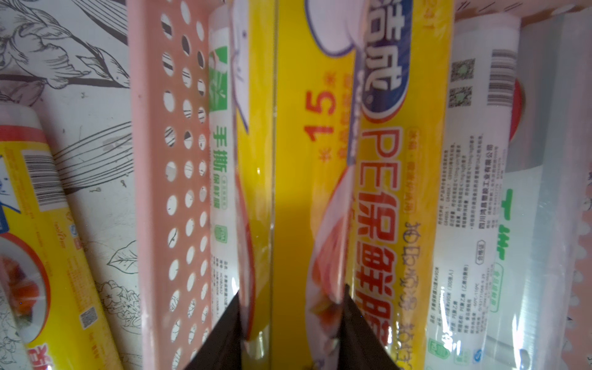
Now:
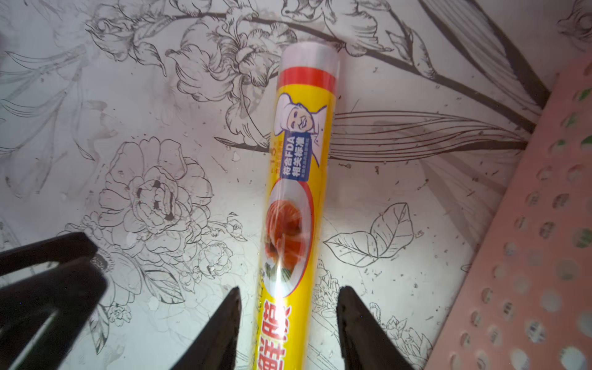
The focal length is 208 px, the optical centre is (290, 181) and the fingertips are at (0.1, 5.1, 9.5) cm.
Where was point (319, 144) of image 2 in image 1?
[9, 192]
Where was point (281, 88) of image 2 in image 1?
out of view
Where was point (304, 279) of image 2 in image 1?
[53, 315]
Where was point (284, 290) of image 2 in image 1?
[33, 333]
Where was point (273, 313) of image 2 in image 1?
[35, 356]
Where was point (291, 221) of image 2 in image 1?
[8, 272]
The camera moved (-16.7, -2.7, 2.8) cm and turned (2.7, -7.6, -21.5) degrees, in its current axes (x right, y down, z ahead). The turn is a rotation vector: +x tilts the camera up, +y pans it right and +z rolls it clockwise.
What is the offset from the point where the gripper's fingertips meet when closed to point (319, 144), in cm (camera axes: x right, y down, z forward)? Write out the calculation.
Same point in image 1: (9, 192)
Lens distortion: small
Corrected for the turn = (9, 192) rotated by (-2.7, 7.6, 21.5) degrees = (87, 116)
Shift in x = 87 - 319 = -232 px
Pixels from centre = 87 - 290 = -203 px
Depth = (focal length × move right - pixels from centre × move ahead) / shift = (208 × (-16.7) - (-203) × 2.8) / (-232) = (-3473.6 - (-568.4)) / (-232) = -2905.2 / (-232) = 12.5 cm
Right of the camera = (x - centre x) × depth / focal length = (319 - 290) × 12.5 / 208 = 1.7 cm
Down from the camera = (y - centre y) × depth / focal length = (144 - 181) × 12.5 / 208 = -2.2 cm
Offset = (right, down, depth) - fingertips = (1.7, -2.2, 12.5) - (0.1, 5.1, 9.5) = (1.6, -7.3, 3.0) cm
Would closing now pinch that exact spot? no
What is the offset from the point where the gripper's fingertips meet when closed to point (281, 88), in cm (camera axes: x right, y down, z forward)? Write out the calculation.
Same point in image 1: out of view, so can't triangulate
Estimated depth ≈ 12.8 cm
Right of the camera ≈ -0.6 cm
Down from the camera ≈ -5.4 cm
Offset = (right, down, depth) - fingertips = (-0.6, -5.4, 12.8) - (0.1, 5.1, 9.5) = (-0.7, -10.5, 3.3) cm
Would closing now pinch that exact spot? no
